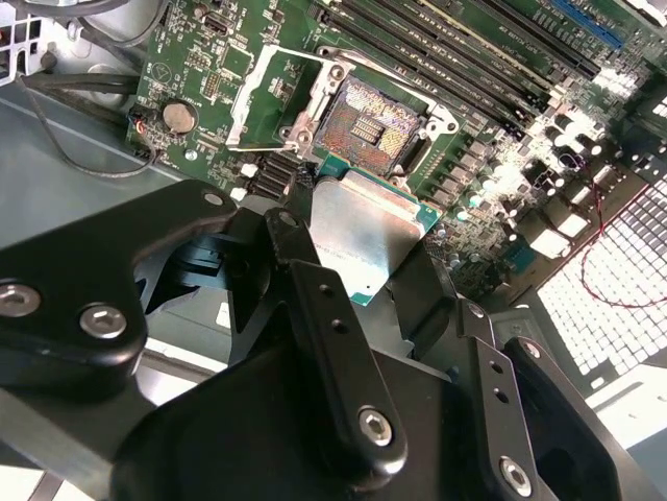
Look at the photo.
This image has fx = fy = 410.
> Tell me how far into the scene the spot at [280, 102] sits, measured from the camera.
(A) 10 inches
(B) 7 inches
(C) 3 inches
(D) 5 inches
A
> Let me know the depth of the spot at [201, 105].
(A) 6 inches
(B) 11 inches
B
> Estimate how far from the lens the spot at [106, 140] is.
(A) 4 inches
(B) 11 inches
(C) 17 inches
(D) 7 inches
B
